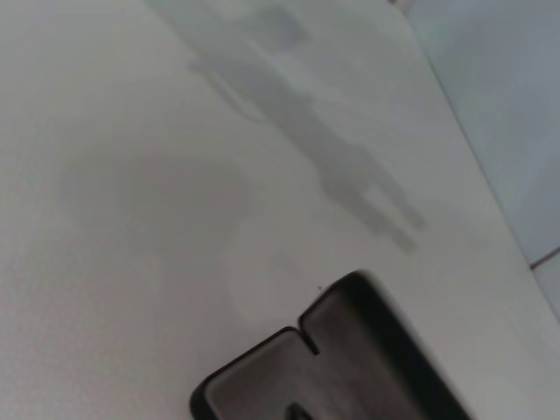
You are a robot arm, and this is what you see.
Is point (59, 256) less than 9.4 centimetres out from the lens?
no
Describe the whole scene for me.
A plain, pale surface fills most of the view, with grey shadows or reflections across it, one of them long with a forked end. A dark object with rounded corners and a slit in its edge comes in from the bottom, and a light grey area with a dark line lies beyond the surface on the right.
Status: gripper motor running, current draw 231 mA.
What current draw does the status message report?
231 mA
Depth to point (11, 328), please. Measure in cm.
The camera sees point (11, 328) at a depth of 18.7 centimetres.
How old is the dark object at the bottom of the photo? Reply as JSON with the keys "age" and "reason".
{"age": null, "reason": "The photo doesn't show how old the object is, so I can't tell."}
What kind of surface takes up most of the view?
It is a smooth, pale surface, whitish grey in colour, that looks like a tabletop or counter.
How far back from the lens is the table at pixel (131, 219) (cm)?
Measured from the camera, the table at pixel (131, 219) is 24.3 centimetres away.
